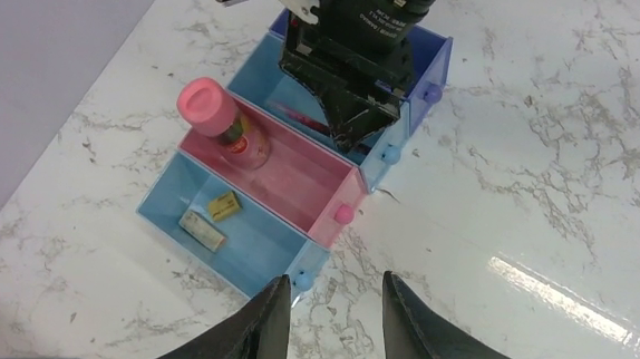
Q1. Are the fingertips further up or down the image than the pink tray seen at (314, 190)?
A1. down

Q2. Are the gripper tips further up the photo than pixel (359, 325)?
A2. yes

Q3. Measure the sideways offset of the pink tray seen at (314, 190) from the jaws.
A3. 0.024 meters left

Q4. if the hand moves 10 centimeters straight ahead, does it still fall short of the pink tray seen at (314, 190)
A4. yes

